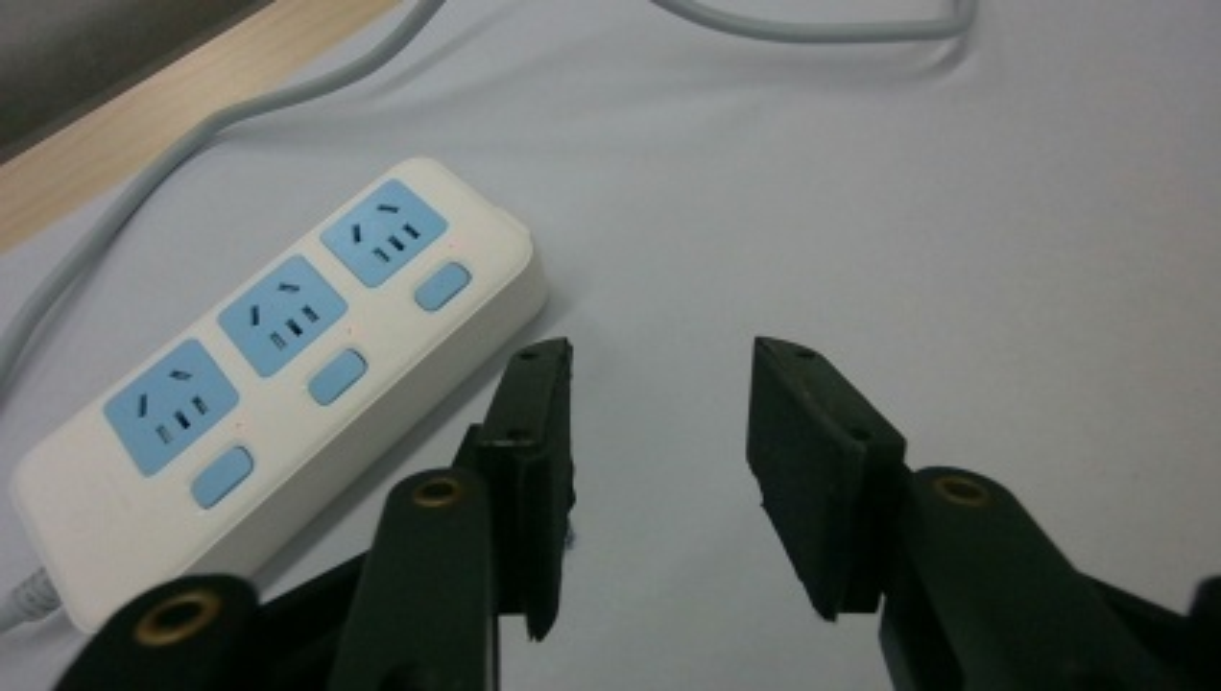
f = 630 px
- the strip est. width: 7 cm
- estimated depth of the strip: 19 cm
